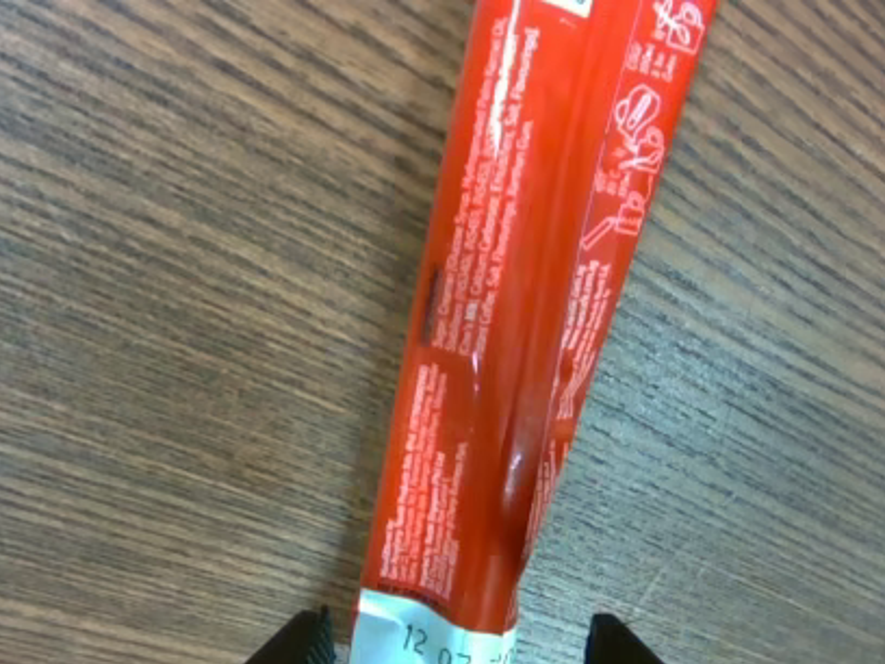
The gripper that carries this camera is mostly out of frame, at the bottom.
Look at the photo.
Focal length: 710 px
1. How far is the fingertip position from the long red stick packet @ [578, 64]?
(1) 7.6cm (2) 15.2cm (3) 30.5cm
(1)
